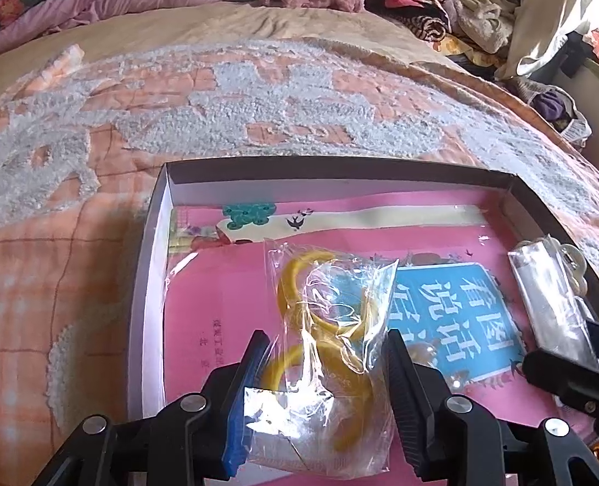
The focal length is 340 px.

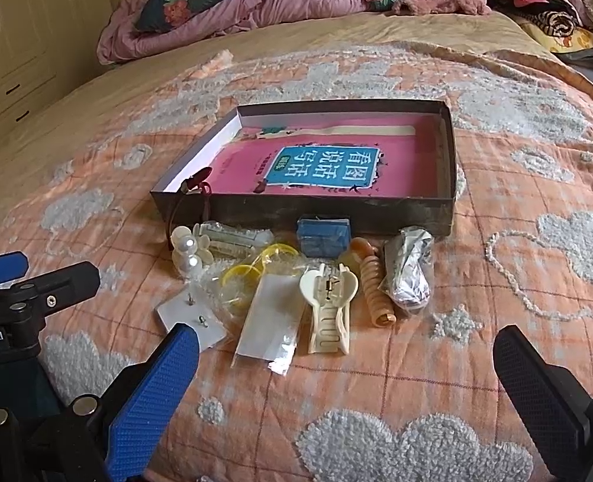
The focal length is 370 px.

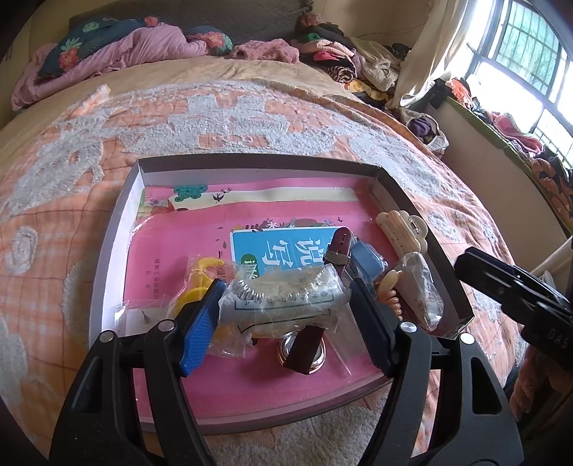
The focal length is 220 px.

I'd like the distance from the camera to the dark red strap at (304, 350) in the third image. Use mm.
116

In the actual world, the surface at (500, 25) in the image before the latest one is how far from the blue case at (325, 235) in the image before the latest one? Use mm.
1239

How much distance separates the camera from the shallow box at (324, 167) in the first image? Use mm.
234

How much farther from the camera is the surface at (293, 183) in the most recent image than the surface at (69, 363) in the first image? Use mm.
109

